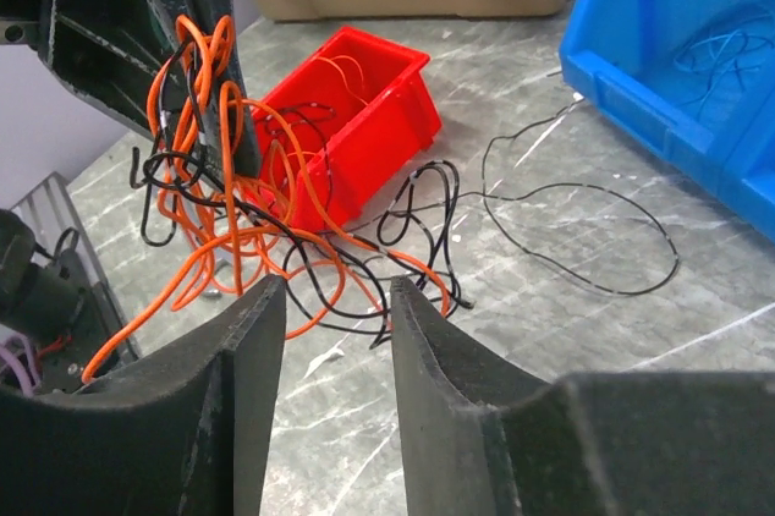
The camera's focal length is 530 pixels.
Input: To retreat from the two-compartment blue bin located at x=714, y=39, should a gripper at the image's centre head right or left in the picture?
Output: left
Input: Measured horizontally, which side edge of the photo is a shorter distance from the two-compartment blue bin located at x=714, y=39: right or left?
Output: right
